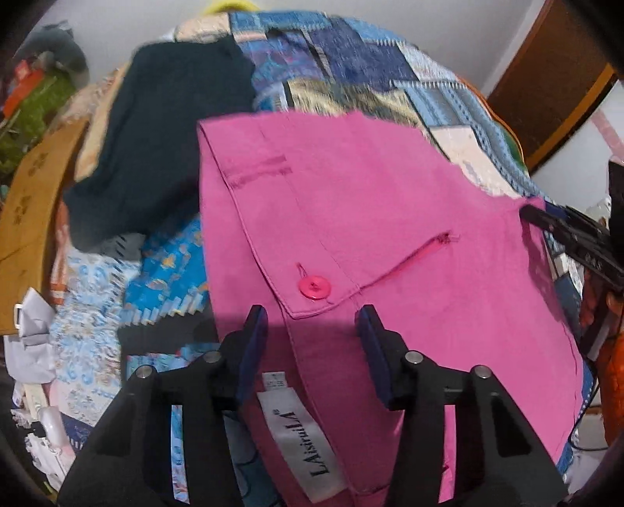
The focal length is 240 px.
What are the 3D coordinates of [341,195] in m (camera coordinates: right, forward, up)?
(0.019, 0.162, 0.038)

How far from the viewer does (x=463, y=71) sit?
4.207 ft

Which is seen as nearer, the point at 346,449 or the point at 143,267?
the point at 346,449

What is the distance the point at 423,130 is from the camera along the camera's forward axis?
1.084 feet

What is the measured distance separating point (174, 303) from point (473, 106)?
0.574 metres

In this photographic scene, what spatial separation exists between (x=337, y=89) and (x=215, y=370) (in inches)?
13.36

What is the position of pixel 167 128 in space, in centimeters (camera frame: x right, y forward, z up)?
(-15.0, 19.0, 12.6)

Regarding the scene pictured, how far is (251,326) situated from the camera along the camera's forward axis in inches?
3.60

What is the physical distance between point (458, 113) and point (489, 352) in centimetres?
42.8

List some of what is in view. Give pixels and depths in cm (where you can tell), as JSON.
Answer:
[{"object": "white brand label", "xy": [300, 436]}, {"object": "wooden board", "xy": [35, 203]}, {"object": "pink button", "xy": [314, 288], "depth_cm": 12.1}]

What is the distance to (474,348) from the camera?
0.116 m

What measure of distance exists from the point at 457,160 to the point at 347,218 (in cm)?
27.2

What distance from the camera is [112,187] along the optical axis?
18.2 centimetres

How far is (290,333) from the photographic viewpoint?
0.108m

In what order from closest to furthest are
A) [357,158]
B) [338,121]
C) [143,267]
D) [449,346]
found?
[449,346], [357,158], [338,121], [143,267]

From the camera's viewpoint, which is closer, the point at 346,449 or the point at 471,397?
the point at 471,397

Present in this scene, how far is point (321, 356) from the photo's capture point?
0.336 feet

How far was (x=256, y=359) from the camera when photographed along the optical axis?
87mm
